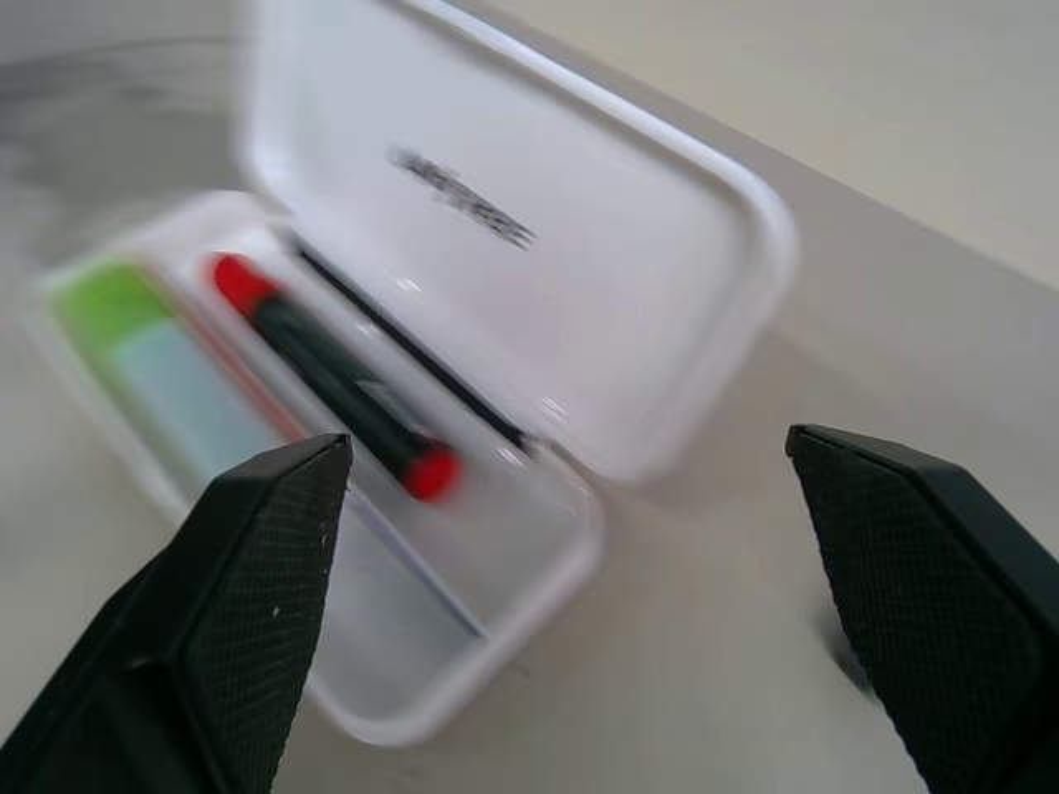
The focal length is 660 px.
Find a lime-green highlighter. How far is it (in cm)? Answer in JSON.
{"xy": [144, 356], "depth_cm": 24.2}
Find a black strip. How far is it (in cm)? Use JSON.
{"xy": [315, 260], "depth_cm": 26.6}
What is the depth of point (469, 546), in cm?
19.7
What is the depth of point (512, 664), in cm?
17.6
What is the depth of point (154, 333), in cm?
24.6
